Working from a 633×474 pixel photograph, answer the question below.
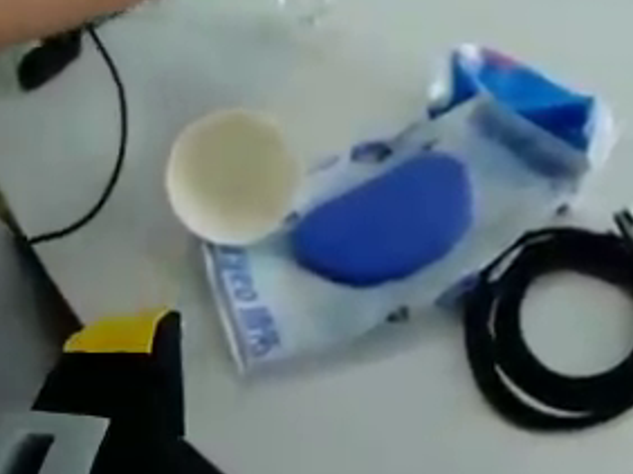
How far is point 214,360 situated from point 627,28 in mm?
463

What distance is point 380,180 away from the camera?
0.285m

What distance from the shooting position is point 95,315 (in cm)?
27.9

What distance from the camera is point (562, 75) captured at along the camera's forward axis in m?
0.335

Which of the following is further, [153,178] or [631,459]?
[153,178]

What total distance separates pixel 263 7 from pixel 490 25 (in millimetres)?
272

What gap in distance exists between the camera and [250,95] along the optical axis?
39.9cm

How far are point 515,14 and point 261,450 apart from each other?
447mm

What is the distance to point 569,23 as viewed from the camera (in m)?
0.386

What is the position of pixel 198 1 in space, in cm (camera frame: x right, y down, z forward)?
(-17.4, -30.3, 57.7)

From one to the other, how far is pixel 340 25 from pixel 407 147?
22.4 cm

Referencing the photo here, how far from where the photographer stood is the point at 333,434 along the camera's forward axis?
21.1 cm

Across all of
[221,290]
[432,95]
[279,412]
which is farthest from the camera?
[432,95]

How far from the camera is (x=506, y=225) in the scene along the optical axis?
234 millimetres

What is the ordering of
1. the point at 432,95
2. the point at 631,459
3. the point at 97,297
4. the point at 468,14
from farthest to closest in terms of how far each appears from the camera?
the point at 468,14 → the point at 432,95 → the point at 97,297 → the point at 631,459

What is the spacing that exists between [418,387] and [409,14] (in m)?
0.383

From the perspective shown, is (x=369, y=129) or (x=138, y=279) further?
(x=369, y=129)

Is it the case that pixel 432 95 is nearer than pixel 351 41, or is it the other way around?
pixel 432 95

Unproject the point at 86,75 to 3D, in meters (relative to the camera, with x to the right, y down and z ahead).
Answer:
(-0.283, -0.167, 0.498)

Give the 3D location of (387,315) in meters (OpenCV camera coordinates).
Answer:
(0.032, 0.038, 0.227)

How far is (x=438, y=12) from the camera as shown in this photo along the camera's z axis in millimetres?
439

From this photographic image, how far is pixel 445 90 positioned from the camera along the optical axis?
32.0 centimetres

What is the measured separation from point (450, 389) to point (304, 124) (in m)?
0.227
